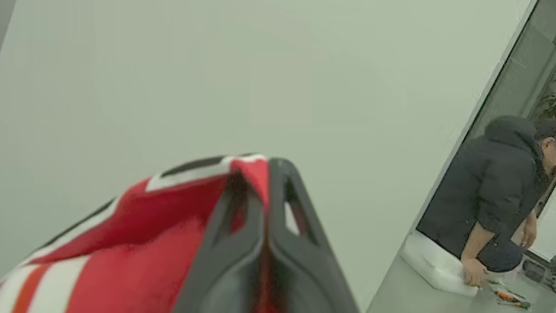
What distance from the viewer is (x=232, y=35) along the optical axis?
2.084 ft

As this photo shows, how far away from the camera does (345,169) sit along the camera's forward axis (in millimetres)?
893

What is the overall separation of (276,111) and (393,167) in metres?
0.34

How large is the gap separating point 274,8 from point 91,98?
0.906 ft

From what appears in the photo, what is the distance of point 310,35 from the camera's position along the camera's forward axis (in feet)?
2.35

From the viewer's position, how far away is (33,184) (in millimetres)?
554

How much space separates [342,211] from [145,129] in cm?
45.3

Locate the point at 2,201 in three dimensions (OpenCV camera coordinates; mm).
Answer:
(-323, 52, 539)

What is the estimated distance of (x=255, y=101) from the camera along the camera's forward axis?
0.70 metres

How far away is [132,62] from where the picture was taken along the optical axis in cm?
56.7

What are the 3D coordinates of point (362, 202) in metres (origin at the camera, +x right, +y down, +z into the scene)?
(0.165, 0.091, 0.952)

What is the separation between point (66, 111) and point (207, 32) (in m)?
0.20

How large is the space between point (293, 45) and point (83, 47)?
304 mm

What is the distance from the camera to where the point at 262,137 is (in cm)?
74.2

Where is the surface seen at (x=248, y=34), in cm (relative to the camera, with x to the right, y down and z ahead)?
(-4.1, -16.7, 65.0)

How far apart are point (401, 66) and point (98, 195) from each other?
55.3 cm

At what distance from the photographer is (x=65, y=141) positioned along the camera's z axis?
0.56m

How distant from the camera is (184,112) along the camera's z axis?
0.64 m
